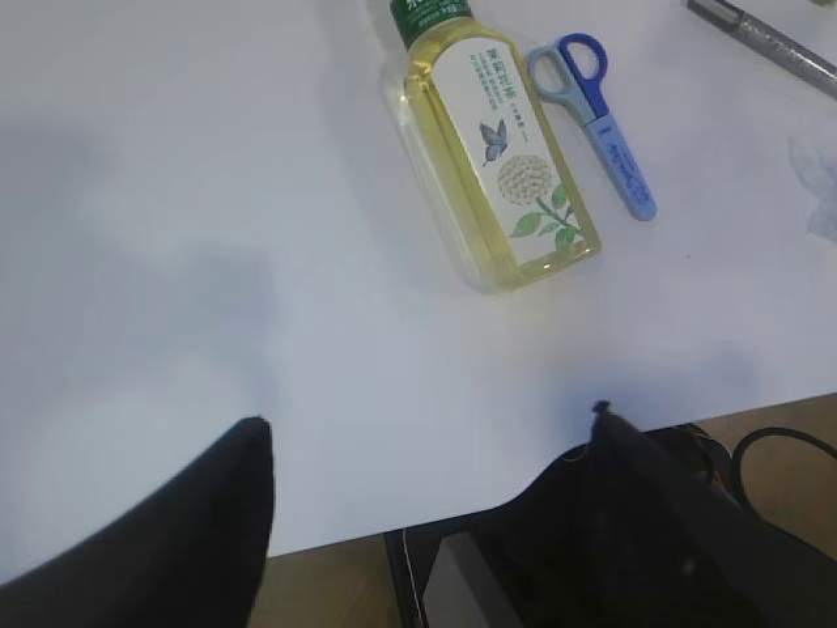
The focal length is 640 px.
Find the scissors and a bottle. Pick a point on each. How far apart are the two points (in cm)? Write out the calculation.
Scissors: pixel (582, 97), depth ~ 39.4 cm
Bottle: pixel (510, 190), depth ~ 32.6 cm
Gap in the image plane ~ 8.6 cm
Depth gap = 39.4 - 32.6 = 6.8 cm
Straight-line distance = sqrt(gap in the image plane**2 + depth gap**2) = sqrt(8.6**2 + 6.8**2) = 11.0 cm
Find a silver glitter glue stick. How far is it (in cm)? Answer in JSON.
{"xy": [736, 22], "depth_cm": 40.5}
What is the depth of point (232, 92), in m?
0.381
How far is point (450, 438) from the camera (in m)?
0.372
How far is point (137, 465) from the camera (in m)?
0.355
